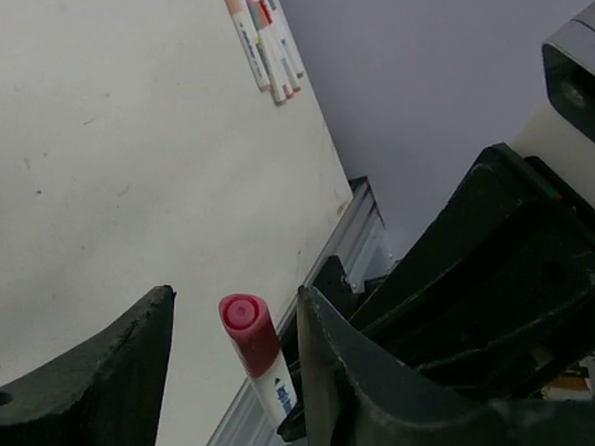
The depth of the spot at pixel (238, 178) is 0.519 metres.
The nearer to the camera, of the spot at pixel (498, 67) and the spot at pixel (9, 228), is the spot at pixel (9, 228).
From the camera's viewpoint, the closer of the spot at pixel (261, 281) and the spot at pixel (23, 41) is the spot at pixel (23, 41).
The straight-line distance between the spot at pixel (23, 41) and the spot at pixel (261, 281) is 0.313 metres.
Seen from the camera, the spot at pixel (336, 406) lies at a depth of 0.075 metres.
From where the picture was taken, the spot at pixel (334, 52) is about 0.722 metres away.
